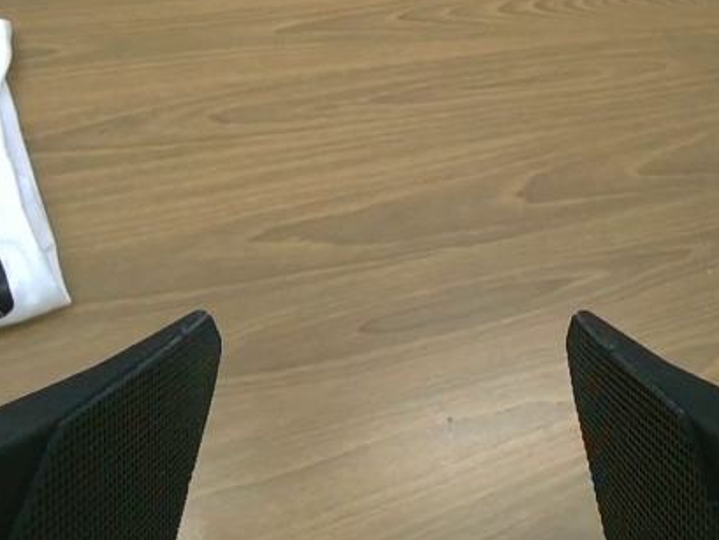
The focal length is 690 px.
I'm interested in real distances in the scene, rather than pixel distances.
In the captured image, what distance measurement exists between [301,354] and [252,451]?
2.41 inches

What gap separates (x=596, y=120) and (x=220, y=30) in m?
0.29

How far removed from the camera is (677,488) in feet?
0.28

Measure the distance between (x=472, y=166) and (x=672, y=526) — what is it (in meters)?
0.42

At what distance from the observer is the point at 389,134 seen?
488 mm

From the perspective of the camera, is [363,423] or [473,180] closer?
[363,423]

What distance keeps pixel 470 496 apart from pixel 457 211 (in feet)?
0.61

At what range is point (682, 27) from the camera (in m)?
0.59

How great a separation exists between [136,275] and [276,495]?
5.94 inches

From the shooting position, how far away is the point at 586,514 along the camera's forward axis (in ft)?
1.32

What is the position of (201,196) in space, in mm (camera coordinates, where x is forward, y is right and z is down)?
(443, -99, -47)

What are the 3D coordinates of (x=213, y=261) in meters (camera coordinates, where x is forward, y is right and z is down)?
(0.427, -0.088, -0.006)

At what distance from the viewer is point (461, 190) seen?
480 mm

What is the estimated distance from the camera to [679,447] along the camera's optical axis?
86 mm

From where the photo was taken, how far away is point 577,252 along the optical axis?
476 mm

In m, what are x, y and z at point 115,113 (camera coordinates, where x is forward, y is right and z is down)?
(0.457, -0.158, -0.102)

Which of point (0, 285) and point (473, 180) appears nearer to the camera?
point (0, 285)

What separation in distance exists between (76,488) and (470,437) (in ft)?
1.12

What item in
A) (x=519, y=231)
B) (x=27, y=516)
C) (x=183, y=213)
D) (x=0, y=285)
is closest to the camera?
(x=27, y=516)

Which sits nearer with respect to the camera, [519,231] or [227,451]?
[227,451]

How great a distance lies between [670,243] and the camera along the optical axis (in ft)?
1.62

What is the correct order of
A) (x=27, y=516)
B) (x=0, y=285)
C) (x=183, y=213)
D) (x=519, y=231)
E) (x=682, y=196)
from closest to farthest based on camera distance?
(x=27, y=516), (x=0, y=285), (x=183, y=213), (x=519, y=231), (x=682, y=196)

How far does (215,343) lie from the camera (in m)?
0.15
